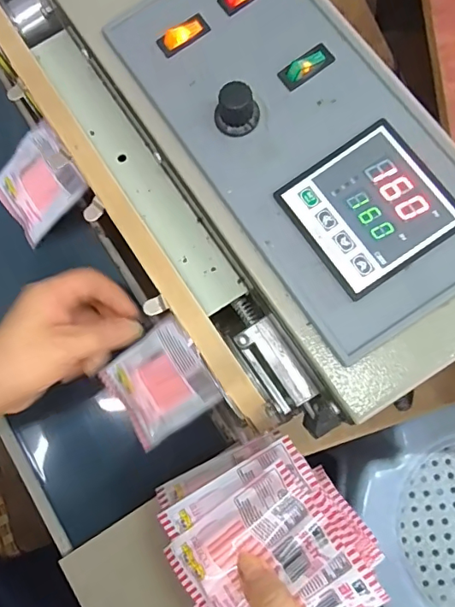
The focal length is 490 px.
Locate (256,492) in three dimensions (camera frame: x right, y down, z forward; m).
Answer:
(0.017, 0.113, 0.293)

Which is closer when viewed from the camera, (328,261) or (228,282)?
(328,261)

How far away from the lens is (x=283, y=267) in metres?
0.26

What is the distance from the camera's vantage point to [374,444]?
62.3 centimetres

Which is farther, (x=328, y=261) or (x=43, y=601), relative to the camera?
(x=43, y=601)

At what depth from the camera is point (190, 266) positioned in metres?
0.30

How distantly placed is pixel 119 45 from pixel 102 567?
1.136 feet

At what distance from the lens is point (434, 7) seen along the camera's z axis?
50.3cm

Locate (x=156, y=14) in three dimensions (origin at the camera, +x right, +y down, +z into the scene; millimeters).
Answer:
(-42, -172, 287)

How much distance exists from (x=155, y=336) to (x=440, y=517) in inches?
17.09

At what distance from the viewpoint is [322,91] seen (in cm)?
27.1

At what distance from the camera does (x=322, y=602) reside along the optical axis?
26.9 cm

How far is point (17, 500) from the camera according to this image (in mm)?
514

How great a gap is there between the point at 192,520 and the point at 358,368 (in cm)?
14.6

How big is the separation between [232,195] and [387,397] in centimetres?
13.1

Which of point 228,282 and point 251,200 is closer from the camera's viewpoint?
point 251,200

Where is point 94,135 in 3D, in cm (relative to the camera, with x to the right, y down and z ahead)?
(-8.8, -11.1, 31.7)

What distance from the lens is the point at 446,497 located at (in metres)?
0.58

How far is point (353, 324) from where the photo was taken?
0.812ft

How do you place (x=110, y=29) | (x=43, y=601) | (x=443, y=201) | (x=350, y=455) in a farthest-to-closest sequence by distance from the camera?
(x=350, y=455)
(x=43, y=601)
(x=110, y=29)
(x=443, y=201)

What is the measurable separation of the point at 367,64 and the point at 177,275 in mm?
158

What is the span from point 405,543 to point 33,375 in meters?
0.48

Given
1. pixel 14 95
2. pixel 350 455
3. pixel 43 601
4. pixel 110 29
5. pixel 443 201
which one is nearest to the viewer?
pixel 443 201
